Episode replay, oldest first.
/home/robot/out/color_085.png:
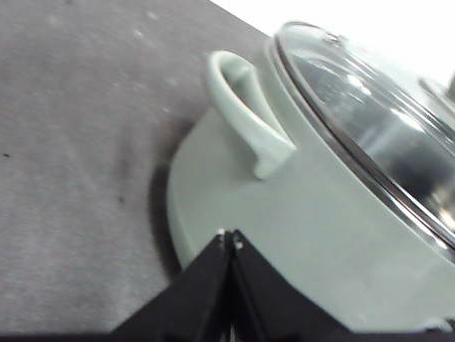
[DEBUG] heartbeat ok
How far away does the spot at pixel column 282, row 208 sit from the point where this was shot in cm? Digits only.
21.1
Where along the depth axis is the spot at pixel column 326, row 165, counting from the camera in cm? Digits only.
19.9
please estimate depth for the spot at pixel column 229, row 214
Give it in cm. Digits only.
23.2
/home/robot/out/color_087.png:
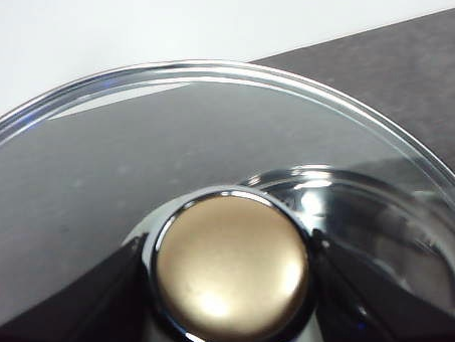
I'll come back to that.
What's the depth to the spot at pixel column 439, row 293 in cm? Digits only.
18.7
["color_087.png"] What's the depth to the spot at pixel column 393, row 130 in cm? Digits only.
21.5
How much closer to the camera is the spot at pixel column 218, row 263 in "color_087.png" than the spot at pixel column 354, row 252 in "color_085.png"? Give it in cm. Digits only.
8.6
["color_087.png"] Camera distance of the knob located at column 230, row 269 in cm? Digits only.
10.9
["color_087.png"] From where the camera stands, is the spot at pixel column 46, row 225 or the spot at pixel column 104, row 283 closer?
spot at pixel column 104, row 283
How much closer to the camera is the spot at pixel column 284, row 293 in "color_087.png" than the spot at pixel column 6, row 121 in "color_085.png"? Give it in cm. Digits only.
18.1
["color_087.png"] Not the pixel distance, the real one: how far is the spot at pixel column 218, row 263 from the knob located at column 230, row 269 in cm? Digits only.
0.3
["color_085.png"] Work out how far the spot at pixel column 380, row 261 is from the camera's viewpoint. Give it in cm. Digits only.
19.2
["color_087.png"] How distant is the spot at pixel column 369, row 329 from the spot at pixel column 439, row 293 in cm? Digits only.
11.8
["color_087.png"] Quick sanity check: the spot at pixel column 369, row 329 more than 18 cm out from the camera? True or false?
False.
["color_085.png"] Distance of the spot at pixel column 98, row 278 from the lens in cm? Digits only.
24.6
